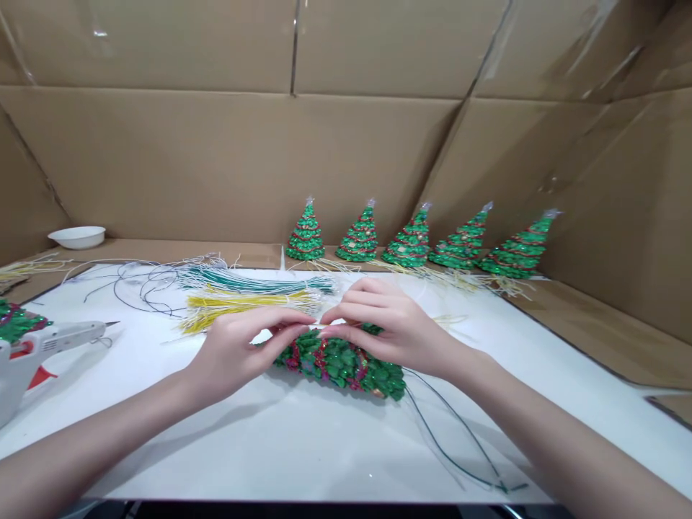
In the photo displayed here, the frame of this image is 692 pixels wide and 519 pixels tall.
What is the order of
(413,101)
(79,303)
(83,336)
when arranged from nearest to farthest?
(83,336), (79,303), (413,101)

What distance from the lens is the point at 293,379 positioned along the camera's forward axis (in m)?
0.260

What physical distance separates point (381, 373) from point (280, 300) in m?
0.192

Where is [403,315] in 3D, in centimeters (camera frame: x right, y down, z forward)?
(4.2, 5.8, 19.6)

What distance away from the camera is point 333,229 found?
66.3 cm

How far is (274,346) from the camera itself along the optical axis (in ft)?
0.615

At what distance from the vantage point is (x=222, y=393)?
15.4 centimetres

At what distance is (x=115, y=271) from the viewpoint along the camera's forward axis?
1.179 ft

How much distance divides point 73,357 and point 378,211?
72.1 cm

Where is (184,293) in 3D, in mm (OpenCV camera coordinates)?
(-286, 83, 347)

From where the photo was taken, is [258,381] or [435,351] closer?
[435,351]

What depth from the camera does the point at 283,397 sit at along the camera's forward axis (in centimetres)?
23.7

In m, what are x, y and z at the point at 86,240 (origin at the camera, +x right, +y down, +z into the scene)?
(-0.655, -0.067, 0.420)

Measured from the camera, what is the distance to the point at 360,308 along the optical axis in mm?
203

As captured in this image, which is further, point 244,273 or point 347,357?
point 244,273

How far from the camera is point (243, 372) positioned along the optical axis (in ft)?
0.533

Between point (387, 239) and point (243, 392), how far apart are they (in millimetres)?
608

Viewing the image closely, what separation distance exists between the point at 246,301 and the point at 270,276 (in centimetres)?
13.7

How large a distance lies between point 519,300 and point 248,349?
0.511 meters

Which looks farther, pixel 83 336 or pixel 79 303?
pixel 79 303

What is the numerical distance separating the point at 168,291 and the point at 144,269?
122mm

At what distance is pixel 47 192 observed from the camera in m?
0.362

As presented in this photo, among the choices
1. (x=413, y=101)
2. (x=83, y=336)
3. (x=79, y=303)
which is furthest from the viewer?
(x=413, y=101)
